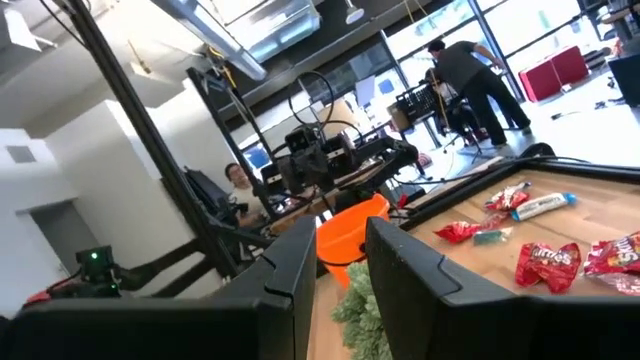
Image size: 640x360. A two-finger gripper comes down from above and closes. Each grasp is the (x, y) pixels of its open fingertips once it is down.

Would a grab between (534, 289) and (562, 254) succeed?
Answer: Yes

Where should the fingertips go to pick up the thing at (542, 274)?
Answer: [[529, 285], [588, 254]]

